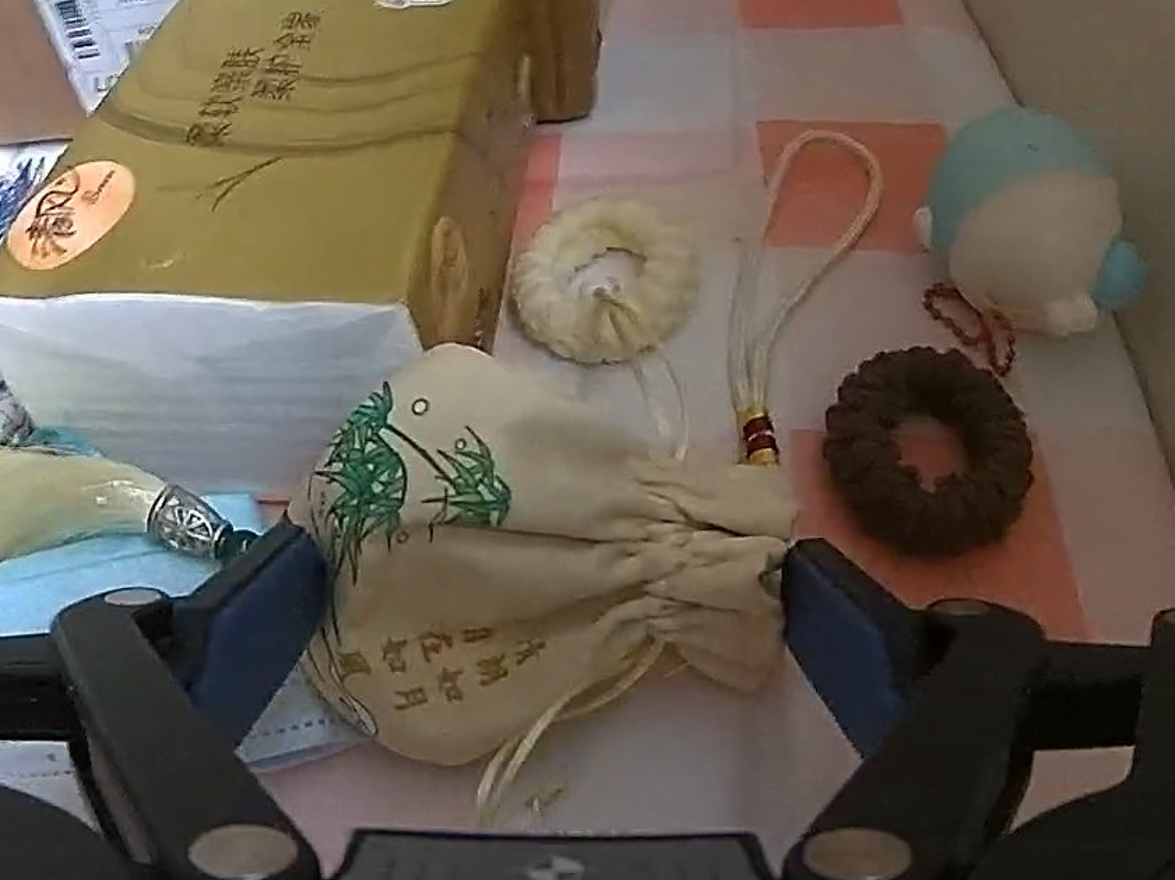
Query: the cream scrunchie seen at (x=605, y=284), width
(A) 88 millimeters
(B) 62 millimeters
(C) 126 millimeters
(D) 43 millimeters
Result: (D) 43 millimeters
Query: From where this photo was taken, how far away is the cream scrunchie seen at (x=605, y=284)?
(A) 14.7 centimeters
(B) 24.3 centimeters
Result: (B) 24.3 centimeters
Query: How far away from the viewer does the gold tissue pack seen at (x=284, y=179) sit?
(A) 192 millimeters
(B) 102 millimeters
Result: (A) 192 millimeters
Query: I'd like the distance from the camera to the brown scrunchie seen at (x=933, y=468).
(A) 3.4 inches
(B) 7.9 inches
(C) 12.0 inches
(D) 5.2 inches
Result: (B) 7.9 inches
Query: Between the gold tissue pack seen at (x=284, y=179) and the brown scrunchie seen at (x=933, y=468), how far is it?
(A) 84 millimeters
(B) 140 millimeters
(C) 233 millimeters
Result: (B) 140 millimeters
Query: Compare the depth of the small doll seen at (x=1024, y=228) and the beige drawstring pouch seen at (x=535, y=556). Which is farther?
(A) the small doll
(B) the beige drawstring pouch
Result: (A) the small doll
